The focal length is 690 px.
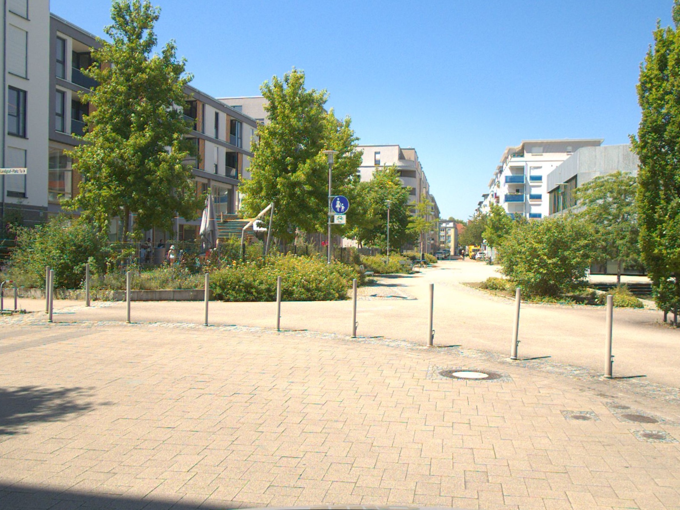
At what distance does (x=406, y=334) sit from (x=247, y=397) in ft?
17.8

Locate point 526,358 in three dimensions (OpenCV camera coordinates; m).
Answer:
(2.66, 1.40, 9.84)

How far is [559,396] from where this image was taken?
24.0ft

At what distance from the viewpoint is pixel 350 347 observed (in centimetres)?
1075

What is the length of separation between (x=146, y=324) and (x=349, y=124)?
30.1 meters

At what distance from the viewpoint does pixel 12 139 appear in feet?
106

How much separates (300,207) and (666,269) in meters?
18.6

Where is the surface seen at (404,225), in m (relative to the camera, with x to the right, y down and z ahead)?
(6.33, -2.73, 67.90)

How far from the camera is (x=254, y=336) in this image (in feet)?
38.8

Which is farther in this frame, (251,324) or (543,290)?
(543,290)

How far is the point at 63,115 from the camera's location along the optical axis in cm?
3844

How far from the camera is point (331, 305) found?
1789 cm

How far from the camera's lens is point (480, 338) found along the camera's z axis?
11824 mm

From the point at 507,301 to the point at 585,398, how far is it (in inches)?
585

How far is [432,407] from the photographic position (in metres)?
6.72

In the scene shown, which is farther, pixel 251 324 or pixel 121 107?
pixel 121 107

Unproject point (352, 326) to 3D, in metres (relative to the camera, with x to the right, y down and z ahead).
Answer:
(0.24, 1.31, 13.32)

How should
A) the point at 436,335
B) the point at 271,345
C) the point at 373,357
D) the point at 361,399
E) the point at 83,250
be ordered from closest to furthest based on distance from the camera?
the point at 361,399
the point at 373,357
the point at 271,345
the point at 436,335
the point at 83,250

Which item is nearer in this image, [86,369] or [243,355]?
[86,369]

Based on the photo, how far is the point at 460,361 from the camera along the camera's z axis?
956 centimetres

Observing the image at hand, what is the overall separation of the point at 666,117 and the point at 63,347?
510 inches

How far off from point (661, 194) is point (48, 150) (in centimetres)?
3083

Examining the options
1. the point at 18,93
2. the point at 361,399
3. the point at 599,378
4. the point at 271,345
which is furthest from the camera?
the point at 18,93
